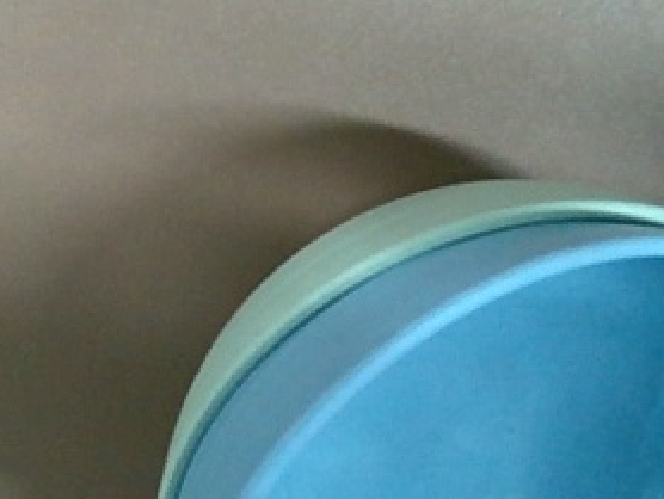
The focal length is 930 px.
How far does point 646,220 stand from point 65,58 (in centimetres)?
10.8

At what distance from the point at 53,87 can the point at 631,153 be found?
0.407 ft

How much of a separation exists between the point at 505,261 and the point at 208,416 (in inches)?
2.08

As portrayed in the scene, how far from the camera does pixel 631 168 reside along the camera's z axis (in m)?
0.212

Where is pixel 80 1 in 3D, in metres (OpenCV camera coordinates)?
(-0.047, -0.046, 0.173)

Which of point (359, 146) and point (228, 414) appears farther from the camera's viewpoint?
point (359, 146)

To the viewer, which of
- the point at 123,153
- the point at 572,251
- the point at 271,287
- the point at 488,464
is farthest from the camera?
the point at 488,464

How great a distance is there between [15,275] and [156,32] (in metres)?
0.059

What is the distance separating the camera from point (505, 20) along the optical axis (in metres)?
0.192

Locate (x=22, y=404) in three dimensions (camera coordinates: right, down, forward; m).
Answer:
(-0.071, 0.035, 0.204)

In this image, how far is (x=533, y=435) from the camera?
0.676 ft

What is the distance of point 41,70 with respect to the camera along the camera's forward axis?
176 mm

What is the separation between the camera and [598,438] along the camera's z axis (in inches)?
8.06

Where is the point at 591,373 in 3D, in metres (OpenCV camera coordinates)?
(0.054, 0.026, 0.199)

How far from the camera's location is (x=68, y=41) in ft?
0.574

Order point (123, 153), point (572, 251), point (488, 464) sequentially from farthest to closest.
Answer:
point (488, 464), point (123, 153), point (572, 251)

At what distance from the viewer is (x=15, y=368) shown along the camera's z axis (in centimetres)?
20.0

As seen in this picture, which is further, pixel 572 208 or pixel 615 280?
pixel 615 280

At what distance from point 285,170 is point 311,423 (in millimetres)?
80

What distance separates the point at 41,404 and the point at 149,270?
0.137 feet

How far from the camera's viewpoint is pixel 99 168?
18.6 cm

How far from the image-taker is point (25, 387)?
0.664 ft

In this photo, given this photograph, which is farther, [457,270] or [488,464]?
[488,464]
